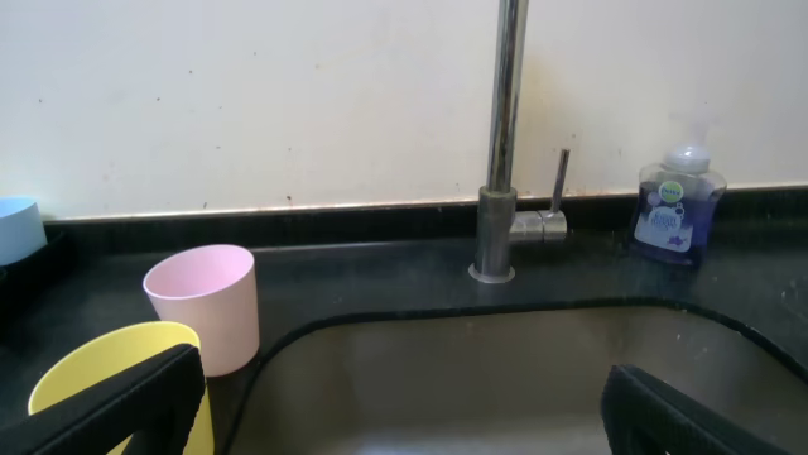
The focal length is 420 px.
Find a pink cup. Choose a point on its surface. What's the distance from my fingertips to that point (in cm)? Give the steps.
Where the fingertips would meet: at (403, 378), depth ≈ 9.7 cm
Pink cup: at (200, 283), depth ≈ 33.3 cm
Ahead = object depth − fingertip depth = 33.3 − 9.7 = 23.6 cm
Right of the fingertips ≈ -16.4 cm
Down from the fingertips ≈ 0.8 cm
Distance = √(ahead² + right² + down²) = √(23.6² + (-16.4)² + 0.8²) = 28.7 cm
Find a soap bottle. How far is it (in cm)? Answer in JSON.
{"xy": [683, 188], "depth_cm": 42.2}
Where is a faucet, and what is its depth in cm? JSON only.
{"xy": [506, 228], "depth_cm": 40.1}
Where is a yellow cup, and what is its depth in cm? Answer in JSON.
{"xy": [121, 348], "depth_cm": 24.7}
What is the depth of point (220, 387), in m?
0.309
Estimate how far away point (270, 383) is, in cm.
33.4
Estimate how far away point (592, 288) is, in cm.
40.9
